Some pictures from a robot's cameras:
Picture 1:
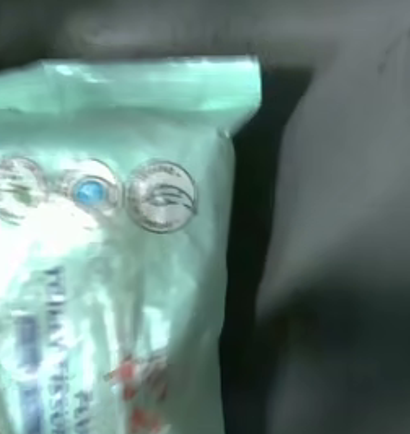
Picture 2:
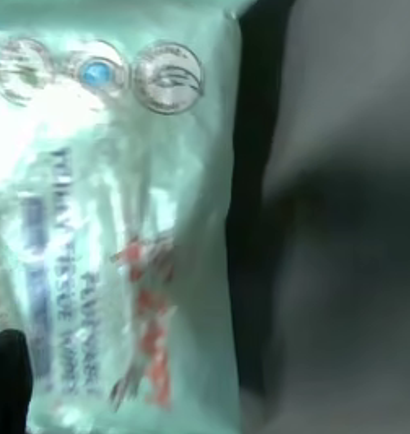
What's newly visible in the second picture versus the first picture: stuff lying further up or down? down
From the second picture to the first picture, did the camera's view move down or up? up
